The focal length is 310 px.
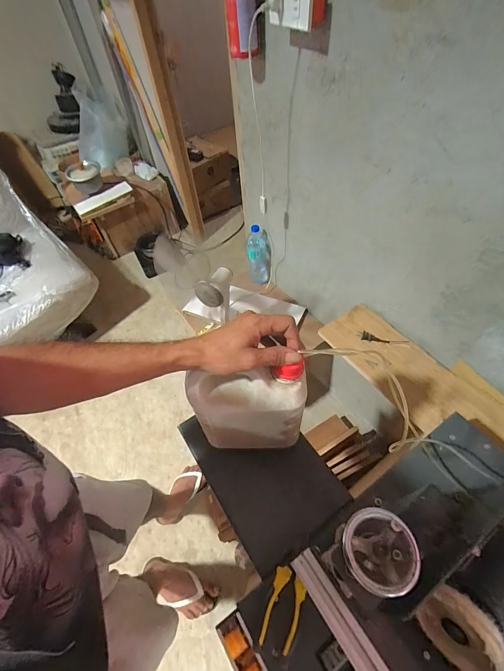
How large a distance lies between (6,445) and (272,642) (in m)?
0.449

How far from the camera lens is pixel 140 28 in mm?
1091

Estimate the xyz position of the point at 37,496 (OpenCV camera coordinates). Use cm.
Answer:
(-23.6, 17.8, 34.3)

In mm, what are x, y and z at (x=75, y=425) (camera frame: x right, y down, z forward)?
(-932, 478, 1650)

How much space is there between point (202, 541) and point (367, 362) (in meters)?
0.895

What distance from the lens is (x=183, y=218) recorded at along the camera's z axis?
6.817 feet

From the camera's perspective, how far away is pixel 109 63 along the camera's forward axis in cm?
153.8

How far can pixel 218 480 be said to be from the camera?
0.584 meters

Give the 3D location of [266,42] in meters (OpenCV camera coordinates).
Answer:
(0.035, -0.719, 0.764)

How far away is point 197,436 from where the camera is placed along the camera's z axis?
616 mm

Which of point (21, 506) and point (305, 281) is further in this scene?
point (305, 281)

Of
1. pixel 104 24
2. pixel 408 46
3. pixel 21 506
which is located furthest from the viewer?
pixel 104 24

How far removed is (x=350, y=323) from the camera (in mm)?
899

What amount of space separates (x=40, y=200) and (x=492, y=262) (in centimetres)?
269.5

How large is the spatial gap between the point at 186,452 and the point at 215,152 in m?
1.810

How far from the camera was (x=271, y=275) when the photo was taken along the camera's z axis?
4.306 feet

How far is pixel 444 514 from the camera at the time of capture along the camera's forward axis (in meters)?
0.534

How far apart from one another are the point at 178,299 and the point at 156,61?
3.518 feet

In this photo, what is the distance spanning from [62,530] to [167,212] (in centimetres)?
199.9

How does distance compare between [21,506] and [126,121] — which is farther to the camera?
[126,121]

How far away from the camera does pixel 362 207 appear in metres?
0.869

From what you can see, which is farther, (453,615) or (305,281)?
(305,281)

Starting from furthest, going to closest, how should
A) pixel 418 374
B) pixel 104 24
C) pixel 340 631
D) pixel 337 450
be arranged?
pixel 104 24
pixel 337 450
pixel 418 374
pixel 340 631
